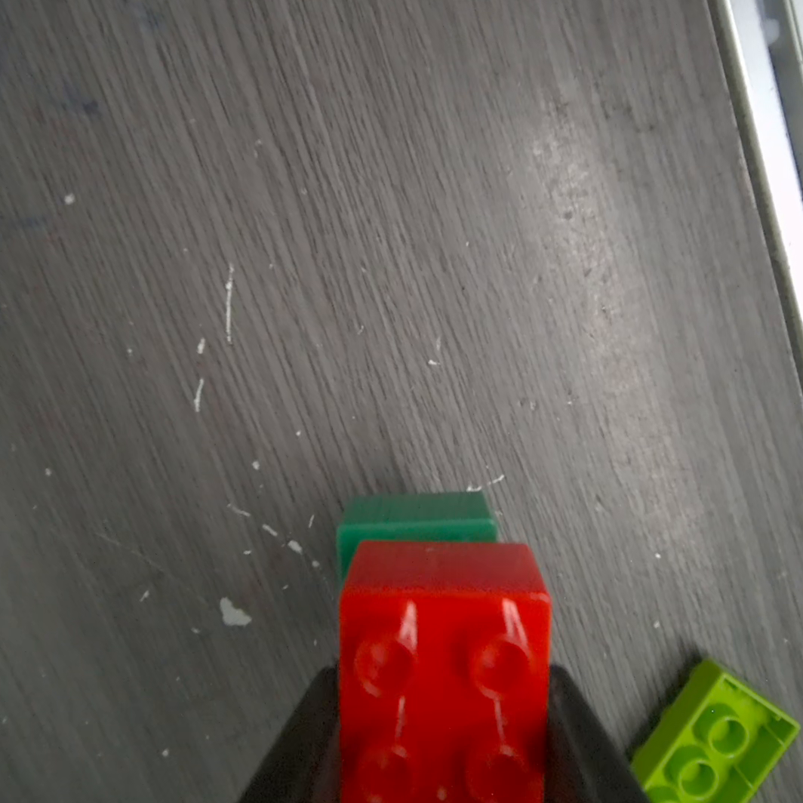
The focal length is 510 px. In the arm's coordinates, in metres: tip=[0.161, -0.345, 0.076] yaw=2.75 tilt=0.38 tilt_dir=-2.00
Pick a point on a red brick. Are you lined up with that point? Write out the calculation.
Red brick: at (444, 759)
Where the gripper would land: (432, 698)
Offset right in the picture ≈ 0.000 m
Offset up in the picture ≈ 0.007 m (measured in the arm's xy plane; from this camera angle, the point appears below the landing spot)
Picture right, in the arm's axes = (cos(yaw), sin(yaw)) = (cos(2.75), sin(2.75)) = (-0.924, 0.382)
Picture up, in the arm's axes = (-sin(yaw), cos(yaw)) = (-0.382, -0.924)
Move = offset right * picture right + offset up * picture up = 0.000 * (-0.924, 0.382) + 0.007 * (-0.382, -0.924) = (-0.003, -0.006) m
Target = tip + move = (0.161, -0.345) + (-0.003, -0.006) = (0.158, -0.351) m
Distance to move = sqrt((-0.003)^2 + (-0.006)^2) = 0.007 m
Lined up (within 0.02 m)? 0.007 < 0.02, so yes
